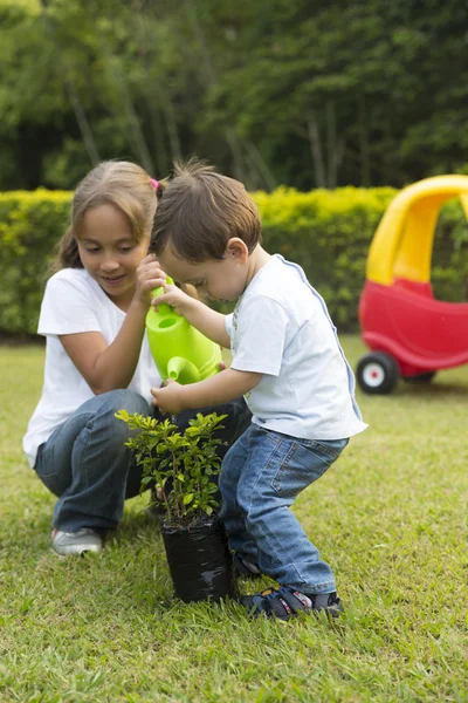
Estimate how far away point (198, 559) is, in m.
2.049
